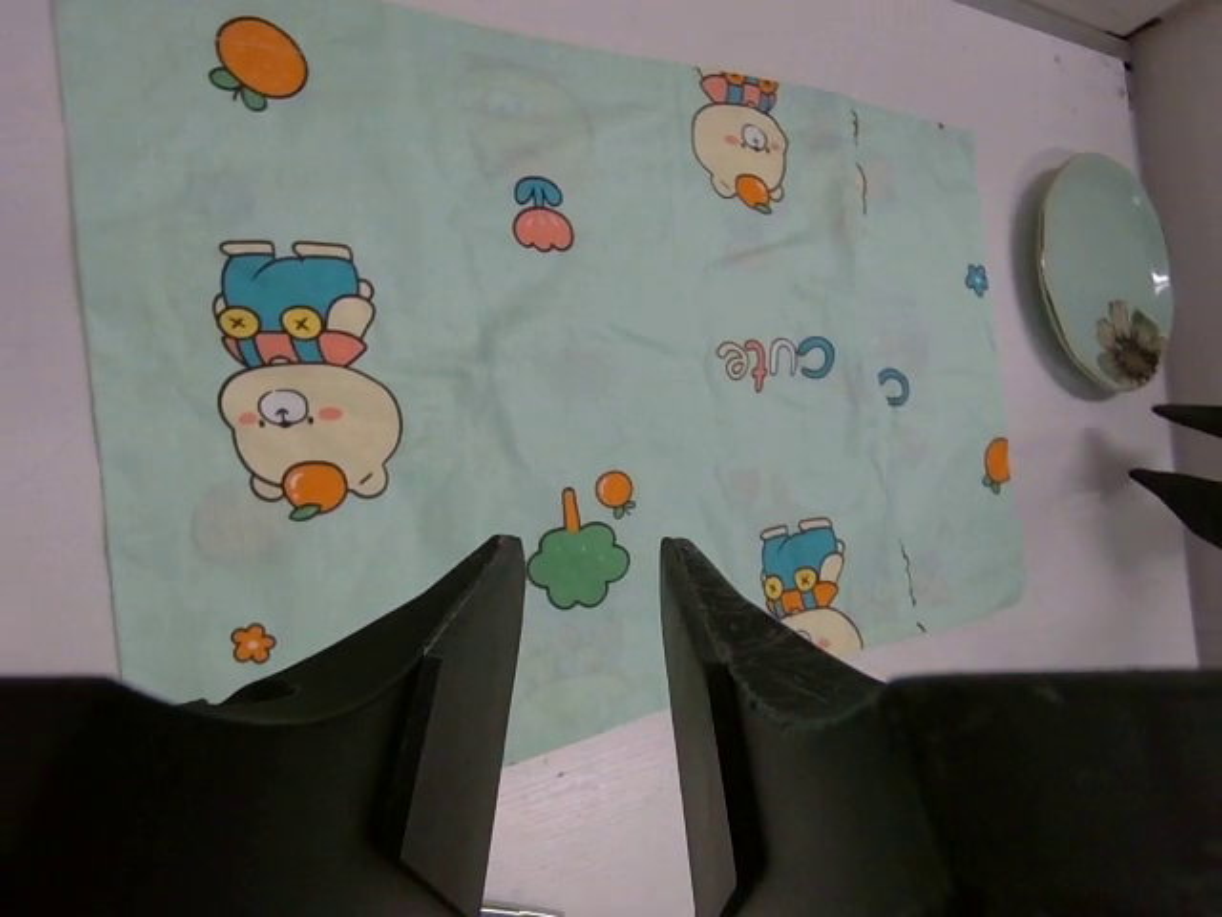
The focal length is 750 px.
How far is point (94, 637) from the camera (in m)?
0.277
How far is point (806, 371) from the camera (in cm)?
46.1
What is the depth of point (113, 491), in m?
0.283
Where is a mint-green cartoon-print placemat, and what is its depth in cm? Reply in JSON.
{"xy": [434, 285], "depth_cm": 35.0}
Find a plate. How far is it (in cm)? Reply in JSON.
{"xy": [1104, 276], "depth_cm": 64.5}
